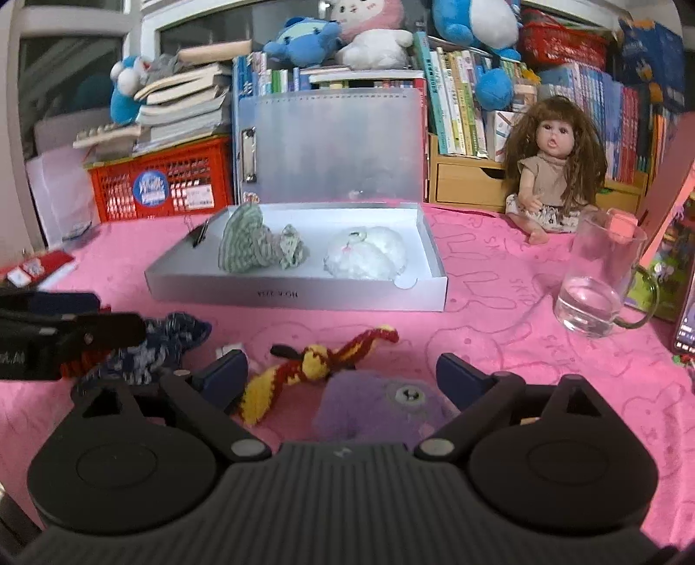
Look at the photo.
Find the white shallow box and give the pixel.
column 296, row 298
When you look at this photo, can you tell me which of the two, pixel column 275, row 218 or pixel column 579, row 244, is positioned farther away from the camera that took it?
Pixel column 275, row 218
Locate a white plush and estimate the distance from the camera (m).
column 365, row 259, 0.296 m
